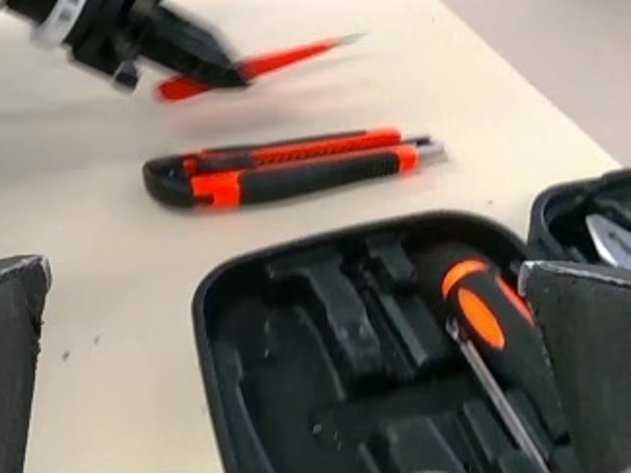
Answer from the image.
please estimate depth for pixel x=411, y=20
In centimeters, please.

Approximately 52.4 centimeters

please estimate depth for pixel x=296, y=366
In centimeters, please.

Approximately 27.9 centimeters

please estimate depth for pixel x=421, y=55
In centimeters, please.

Approximately 48.1 centimeters

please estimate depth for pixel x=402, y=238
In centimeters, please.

Approximately 32.2 centimeters

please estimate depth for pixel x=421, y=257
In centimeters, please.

Approximately 31.7 centimeters

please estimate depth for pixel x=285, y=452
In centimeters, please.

Approximately 25.0 centimeters

